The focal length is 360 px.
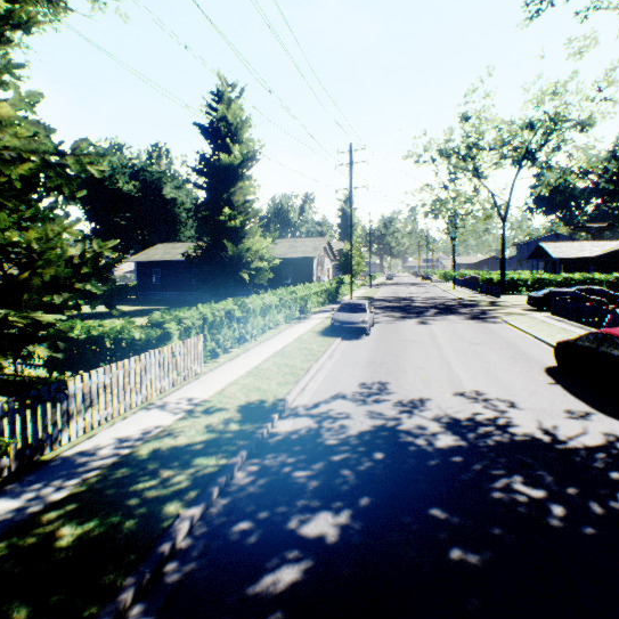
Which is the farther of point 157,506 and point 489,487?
point 489,487

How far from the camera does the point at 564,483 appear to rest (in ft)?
19.9

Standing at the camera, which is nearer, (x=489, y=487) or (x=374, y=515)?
(x=374, y=515)

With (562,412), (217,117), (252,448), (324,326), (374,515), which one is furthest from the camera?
(217,117)

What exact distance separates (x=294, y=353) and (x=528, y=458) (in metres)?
8.75

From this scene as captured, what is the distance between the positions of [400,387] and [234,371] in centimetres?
520

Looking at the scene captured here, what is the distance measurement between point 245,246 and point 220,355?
63.2ft

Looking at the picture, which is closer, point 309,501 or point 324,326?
point 309,501

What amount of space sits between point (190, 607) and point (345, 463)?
334 centimetres

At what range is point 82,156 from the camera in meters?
5.03

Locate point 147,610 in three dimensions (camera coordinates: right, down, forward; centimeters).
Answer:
(-165, 302, 378)

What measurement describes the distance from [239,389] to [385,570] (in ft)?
21.2

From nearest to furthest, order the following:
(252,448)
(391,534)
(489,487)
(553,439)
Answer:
1. (391,534)
2. (489,487)
3. (252,448)
4. (553,439)

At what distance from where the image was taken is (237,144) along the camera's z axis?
31563 millimetres

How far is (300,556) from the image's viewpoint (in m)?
4.51

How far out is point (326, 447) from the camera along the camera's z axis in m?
7.17

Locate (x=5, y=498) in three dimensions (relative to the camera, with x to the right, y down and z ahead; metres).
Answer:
(-4.48, 2.76, 5.27)

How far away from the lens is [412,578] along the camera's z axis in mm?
4255

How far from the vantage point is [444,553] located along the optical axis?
182 inches

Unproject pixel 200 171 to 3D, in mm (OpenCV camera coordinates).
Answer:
(-9841, -12391, 31357)

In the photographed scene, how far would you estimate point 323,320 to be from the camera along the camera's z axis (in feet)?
76.1

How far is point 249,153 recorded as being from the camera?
104ft

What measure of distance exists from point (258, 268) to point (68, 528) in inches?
1110
